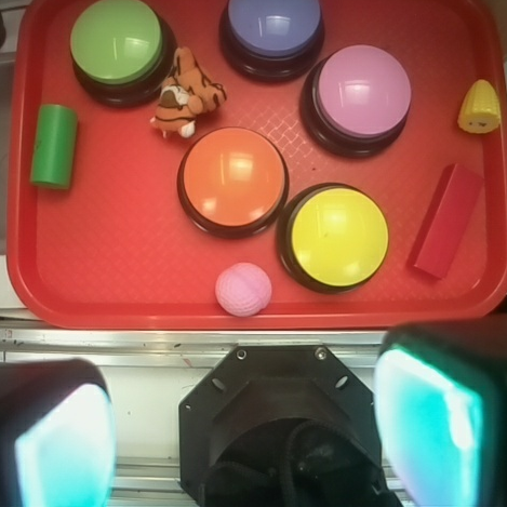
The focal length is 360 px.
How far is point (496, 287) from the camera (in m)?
0.280
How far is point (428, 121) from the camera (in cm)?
29.7
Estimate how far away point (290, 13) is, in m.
0.260
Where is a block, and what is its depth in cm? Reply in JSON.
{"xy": [448, 219], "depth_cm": 28.3}
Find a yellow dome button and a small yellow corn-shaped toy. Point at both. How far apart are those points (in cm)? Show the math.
Yellow dome button: at (339, 235), depth ~ 25.1 cm
Small yellow corn-shaped toy: at (480, 106), depth ~ 27.3 cm
Gap in the image plane ~ 16.0 cm
Depth gap = 27.3 - 25.1 = 2.2 cm
Total distance = sqrt(gap in the image plane**2 + depth gap**2) = sqrt(16.0**2 + 2.2**2) = 16.2 cm
